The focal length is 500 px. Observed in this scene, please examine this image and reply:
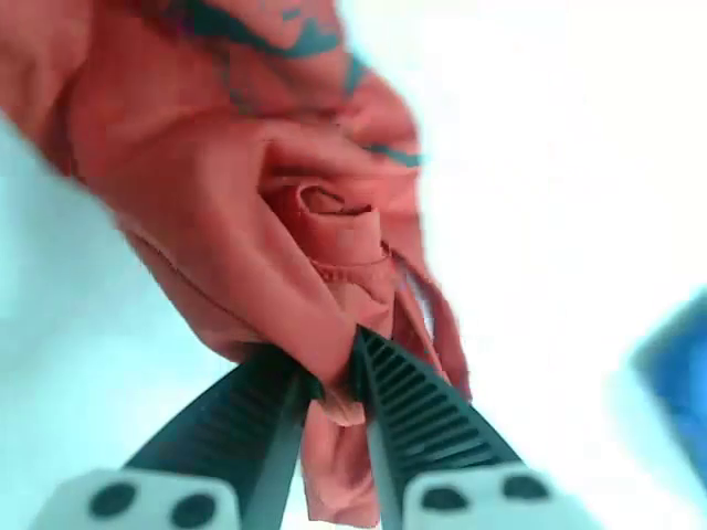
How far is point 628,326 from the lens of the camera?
0.833 feet

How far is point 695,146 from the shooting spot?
260mm

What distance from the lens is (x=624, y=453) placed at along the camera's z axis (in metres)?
0.254

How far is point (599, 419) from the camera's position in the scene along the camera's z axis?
0.252 meters

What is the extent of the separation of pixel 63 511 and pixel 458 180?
0.681ft

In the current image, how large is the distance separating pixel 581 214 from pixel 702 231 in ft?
0.227

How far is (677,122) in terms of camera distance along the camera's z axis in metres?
0.259

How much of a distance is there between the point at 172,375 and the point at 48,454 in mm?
59

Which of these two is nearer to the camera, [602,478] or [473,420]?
[473,420]

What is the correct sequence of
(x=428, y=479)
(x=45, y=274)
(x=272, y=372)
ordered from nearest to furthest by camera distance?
(x=428, y=479) < (x=272, y=372) < (x=45, y=274)

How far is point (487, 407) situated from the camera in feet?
0.794

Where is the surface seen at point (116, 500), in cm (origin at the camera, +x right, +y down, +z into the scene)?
(-3.2, 3.4, 6.9)

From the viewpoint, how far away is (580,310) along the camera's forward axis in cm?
25.0

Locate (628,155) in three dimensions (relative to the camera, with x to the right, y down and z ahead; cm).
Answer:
(14.1, -5.2, 25.4)

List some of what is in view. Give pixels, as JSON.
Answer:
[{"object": "red shirt", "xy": [243, 188]}]

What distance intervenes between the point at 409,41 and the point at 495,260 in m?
0.111

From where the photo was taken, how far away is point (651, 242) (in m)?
0.256

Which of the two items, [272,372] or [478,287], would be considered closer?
[272,372]
